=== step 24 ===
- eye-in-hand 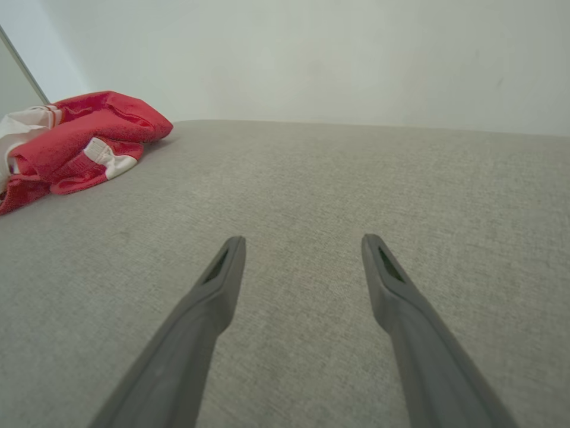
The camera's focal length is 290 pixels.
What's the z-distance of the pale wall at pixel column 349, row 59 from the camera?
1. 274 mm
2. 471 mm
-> 2.
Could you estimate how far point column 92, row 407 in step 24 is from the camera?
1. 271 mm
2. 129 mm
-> 2.
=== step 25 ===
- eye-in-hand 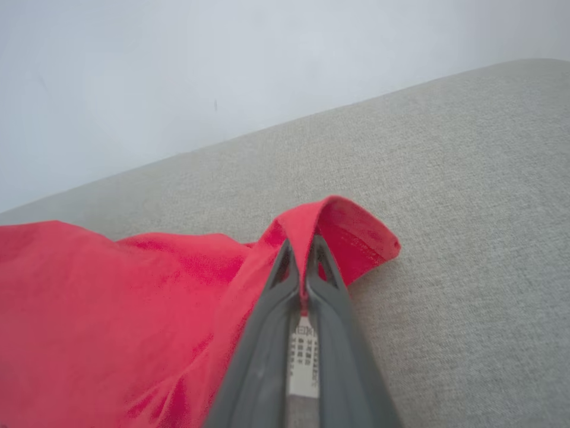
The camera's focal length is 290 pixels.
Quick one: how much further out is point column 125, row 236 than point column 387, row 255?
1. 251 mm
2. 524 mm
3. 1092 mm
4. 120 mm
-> 4.
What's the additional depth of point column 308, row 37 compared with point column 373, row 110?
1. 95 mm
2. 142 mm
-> 2.
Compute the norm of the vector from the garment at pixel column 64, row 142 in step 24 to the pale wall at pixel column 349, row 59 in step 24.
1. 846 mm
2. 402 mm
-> 2.
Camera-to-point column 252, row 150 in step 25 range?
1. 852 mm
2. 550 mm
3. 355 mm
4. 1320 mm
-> 3.
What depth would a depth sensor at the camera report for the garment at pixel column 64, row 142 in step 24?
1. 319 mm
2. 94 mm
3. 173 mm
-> 1.
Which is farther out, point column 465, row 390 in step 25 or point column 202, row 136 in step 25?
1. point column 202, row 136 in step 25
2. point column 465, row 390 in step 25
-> 1.
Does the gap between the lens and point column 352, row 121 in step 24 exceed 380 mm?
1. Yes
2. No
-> 1.
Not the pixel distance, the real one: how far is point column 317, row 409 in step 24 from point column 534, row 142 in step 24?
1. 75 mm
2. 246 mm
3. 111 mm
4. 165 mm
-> 2.
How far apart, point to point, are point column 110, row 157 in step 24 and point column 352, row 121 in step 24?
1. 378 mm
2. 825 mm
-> 1.
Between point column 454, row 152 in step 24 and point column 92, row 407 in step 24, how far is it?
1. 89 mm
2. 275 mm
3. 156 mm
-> 2.
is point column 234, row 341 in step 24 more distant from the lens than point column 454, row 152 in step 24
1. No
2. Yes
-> 1.
